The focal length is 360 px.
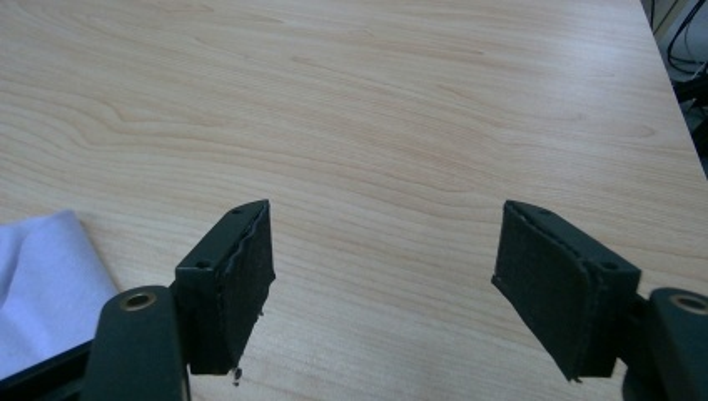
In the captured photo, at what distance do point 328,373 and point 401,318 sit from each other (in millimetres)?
37

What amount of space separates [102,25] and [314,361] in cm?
34.8

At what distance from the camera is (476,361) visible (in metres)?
0.141

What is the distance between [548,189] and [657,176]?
0.218 ft

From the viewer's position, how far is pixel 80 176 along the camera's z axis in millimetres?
203

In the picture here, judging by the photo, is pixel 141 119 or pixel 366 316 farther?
pixel 141 119

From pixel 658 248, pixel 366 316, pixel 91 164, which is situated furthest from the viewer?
pixel 91 164

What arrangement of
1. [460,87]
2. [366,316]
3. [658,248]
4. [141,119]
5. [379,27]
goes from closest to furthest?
[366,316]
[658,248]
[141,119]
[460,87]
[379,27]

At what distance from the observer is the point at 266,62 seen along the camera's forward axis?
0.279m

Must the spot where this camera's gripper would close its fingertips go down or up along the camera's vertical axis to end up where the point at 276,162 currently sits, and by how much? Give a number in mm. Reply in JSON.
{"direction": "up", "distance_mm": 28}

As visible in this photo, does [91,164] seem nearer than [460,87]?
Yes

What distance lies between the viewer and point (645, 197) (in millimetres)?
194

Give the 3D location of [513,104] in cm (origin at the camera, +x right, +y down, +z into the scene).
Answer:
(10.9, -6.5, 24.6)

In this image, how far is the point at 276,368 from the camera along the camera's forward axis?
0.456ft

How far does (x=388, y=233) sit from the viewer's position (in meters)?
0.179

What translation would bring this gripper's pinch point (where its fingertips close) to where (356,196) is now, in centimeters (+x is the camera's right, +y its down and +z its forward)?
(-0.7, -0.9, 8.2)

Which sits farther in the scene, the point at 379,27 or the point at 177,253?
the point at 379,27

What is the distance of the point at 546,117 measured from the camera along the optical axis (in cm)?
23.7

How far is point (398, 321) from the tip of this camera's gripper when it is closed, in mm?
60

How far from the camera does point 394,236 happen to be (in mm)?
178

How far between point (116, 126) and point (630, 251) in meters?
0.300

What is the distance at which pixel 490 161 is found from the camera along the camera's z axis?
21.1 centimetres

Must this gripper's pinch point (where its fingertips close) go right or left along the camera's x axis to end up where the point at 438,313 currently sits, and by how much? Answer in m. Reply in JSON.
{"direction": "right", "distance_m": 0.027}

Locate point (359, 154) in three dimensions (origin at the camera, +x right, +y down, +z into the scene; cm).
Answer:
(0.4, -2.7, 21.4)

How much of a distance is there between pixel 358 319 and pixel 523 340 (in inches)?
2.66

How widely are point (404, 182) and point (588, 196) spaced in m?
0.099

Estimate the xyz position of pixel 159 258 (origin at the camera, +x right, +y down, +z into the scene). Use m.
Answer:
(-0.091, 0.027, 0.170)
